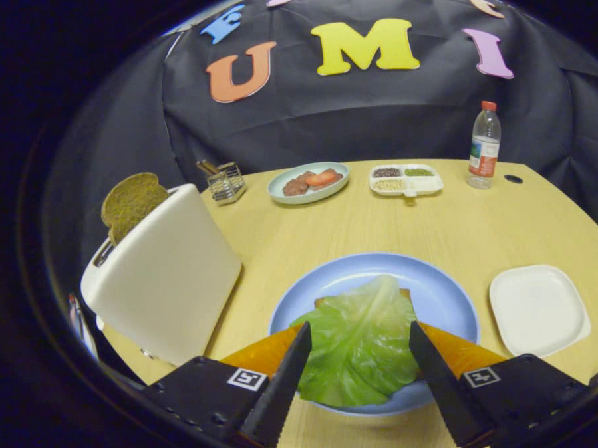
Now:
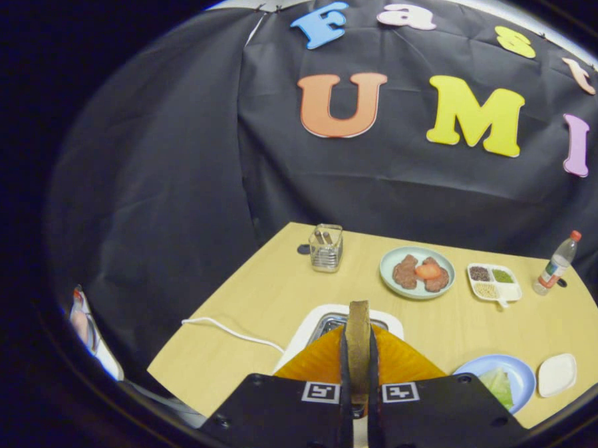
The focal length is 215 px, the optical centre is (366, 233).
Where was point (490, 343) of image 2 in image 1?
[389, 240]
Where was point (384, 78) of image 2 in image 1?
[273, 43]
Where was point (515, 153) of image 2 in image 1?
[415, 65]
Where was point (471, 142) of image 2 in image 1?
[363, 65]
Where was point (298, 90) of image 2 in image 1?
[207, 75]
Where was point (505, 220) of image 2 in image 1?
[427, 130]
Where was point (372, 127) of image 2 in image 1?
[269, 80]
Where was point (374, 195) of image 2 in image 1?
[281, 135]
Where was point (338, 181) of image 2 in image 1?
[248, 133]
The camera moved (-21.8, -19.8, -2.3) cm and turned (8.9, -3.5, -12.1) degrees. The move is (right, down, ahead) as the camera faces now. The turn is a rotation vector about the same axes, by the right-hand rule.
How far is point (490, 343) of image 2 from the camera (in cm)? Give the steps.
In image 1: (389, 240)
Lens distortion: too large to triangulate
Depth ≈ 33.5 cm
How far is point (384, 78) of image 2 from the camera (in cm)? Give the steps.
In image 1: (273, 43)
Lens distortion: too large to triangulate
Depth ≈ 55.8 cm
